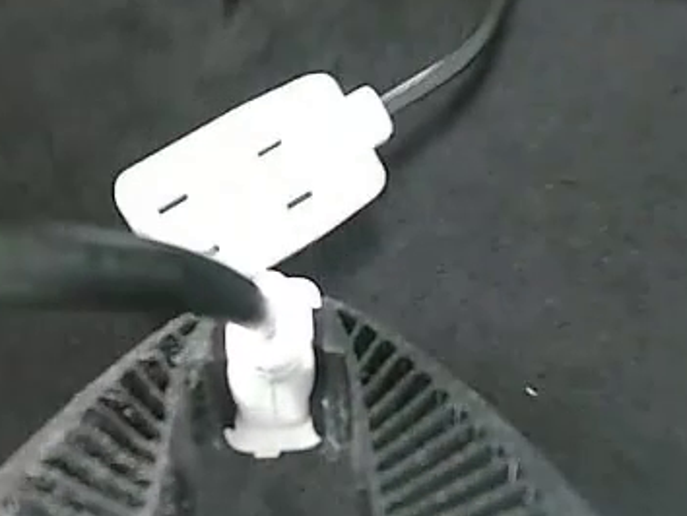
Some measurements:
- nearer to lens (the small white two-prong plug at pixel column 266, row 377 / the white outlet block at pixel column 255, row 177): The small white two-prong plug
